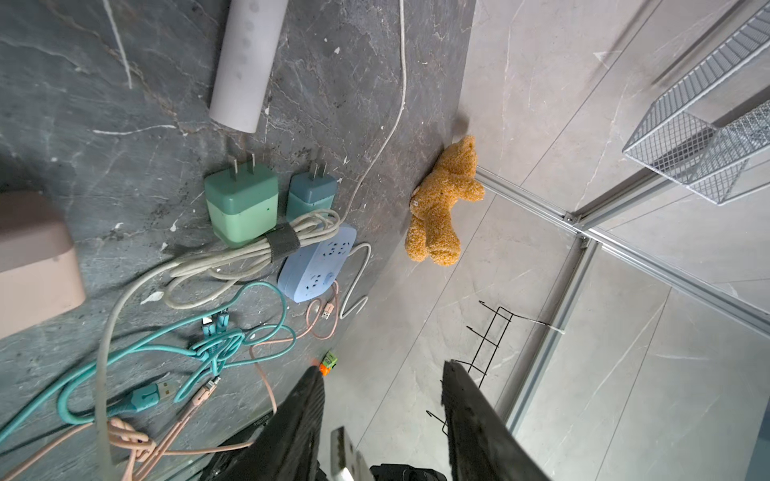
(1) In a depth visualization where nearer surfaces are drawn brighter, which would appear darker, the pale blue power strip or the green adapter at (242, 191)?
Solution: the pale blue power strip
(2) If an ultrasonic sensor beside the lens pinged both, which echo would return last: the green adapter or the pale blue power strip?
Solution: the pale blue power strip
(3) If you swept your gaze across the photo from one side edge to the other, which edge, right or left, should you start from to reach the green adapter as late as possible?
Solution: right
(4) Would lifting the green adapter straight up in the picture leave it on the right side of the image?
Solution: no
